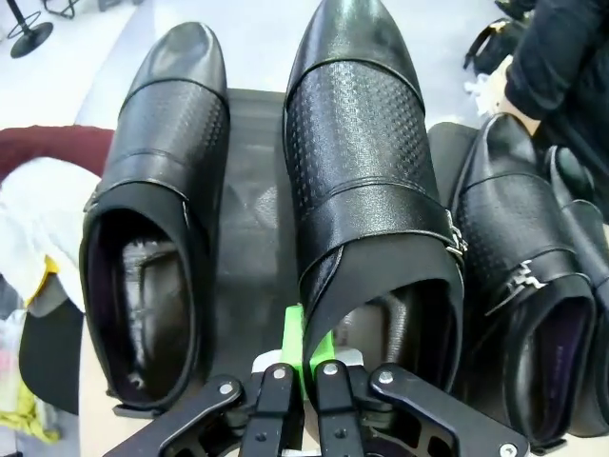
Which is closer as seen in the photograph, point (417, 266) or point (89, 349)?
point (417, 266)

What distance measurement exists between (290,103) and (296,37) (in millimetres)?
1823

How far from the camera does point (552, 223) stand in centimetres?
20.8

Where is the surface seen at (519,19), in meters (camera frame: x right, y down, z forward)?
(1.617, -1.641, 1.909)

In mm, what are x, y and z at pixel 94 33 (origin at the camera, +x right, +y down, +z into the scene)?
(-1346, -1270, 1623)

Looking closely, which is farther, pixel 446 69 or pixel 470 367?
pixel 446 69

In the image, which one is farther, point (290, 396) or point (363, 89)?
point (363, 89)

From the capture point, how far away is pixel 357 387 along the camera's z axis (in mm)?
96

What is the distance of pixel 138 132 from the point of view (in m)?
0.180

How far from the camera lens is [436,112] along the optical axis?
1.572 meters

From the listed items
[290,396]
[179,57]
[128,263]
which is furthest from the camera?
[179,57]

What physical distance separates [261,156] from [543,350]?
0.258 m

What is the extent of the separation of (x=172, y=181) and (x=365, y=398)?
0.440ft

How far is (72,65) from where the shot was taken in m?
1.537

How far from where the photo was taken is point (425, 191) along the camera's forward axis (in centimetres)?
13.1

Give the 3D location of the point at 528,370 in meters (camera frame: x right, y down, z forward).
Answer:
(0.148, 0.091, 0.185)

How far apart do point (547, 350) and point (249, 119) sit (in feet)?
0.936

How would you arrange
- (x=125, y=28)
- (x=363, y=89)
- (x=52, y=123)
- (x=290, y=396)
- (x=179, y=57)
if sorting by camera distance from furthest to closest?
(x=125, y=28) → (x=52, y=123) → (x=179, y=57) → (x=363, y=89) → (x=290, y=396)

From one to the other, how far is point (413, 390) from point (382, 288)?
3.4 centimetres

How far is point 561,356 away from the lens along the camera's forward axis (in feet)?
0.615

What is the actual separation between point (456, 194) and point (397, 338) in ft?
0.526

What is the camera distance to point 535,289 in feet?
0.581

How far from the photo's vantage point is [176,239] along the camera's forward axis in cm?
15.1
